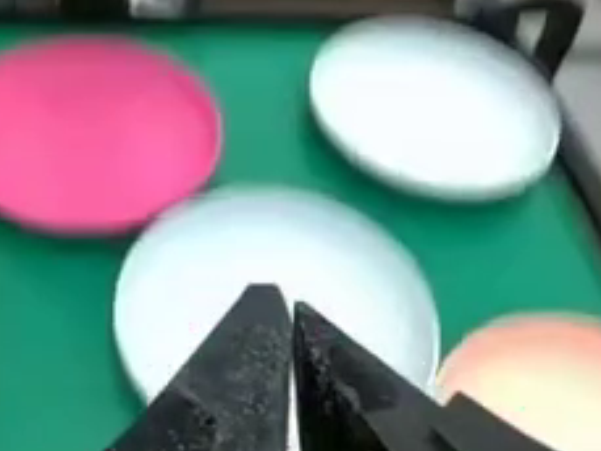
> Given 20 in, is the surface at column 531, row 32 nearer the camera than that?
no
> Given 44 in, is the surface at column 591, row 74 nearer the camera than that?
no
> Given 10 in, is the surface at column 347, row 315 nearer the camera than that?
no
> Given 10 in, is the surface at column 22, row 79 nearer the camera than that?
no
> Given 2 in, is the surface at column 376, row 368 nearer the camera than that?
no
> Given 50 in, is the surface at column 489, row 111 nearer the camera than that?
yes
